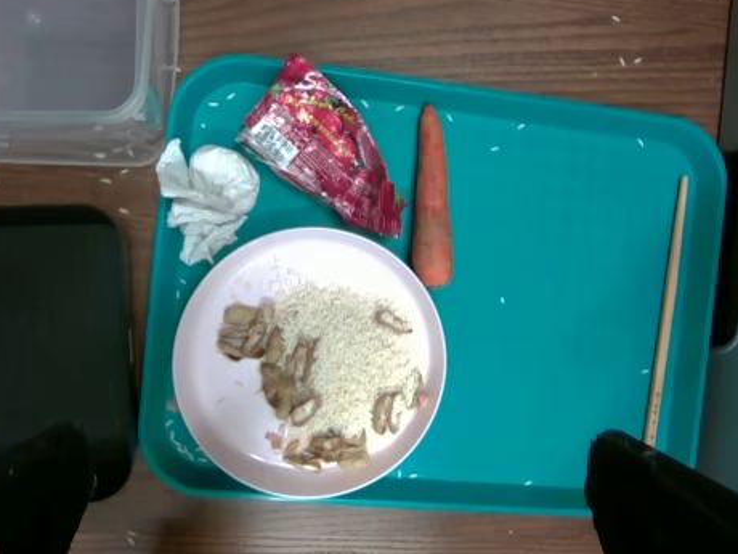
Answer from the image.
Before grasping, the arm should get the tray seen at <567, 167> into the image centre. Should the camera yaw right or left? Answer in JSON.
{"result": "right"}
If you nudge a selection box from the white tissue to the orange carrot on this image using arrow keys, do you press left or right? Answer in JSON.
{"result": "right"}
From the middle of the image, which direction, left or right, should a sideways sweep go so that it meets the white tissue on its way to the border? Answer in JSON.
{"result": "left"}
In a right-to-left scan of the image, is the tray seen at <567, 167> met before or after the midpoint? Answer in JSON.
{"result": "before"}
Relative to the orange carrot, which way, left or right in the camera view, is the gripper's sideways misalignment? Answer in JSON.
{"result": "left"}
